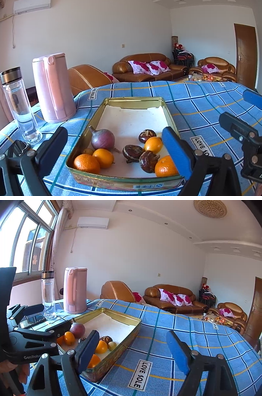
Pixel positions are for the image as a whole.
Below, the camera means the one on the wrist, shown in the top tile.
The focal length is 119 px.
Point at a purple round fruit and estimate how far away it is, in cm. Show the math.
Location: (103, 139)
Opposite edges: (91, 137), (115, 140)
Size in pixels = sqrt((115 - 91)^2 + (140 - 137)^2) = 24 px
Real size ≈ 4.7 cm
Distance from the camera = focal length * real size / size in pixels = 119 * 4.7 / 24 = 23.3 cm
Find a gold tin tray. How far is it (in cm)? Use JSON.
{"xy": [133, 100], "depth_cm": 39.4}
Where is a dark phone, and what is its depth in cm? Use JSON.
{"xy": [18, 148], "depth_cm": 22.7}
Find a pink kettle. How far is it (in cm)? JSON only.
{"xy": [52, 87], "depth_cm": 29.2}
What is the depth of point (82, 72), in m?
1.355
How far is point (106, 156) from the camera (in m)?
0.190
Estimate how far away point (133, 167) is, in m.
0.189
